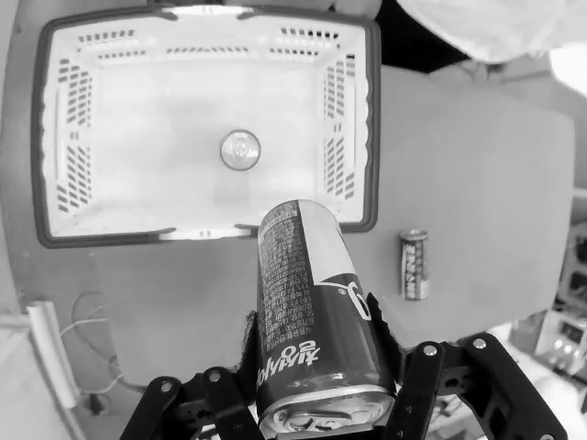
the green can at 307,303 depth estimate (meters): 0.122
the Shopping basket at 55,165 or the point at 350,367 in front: point at 350,367
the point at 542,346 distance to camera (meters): 2.352
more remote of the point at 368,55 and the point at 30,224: point at 30,224
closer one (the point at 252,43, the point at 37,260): point at 252,43
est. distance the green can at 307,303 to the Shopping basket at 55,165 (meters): 0.354
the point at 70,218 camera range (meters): 0.356
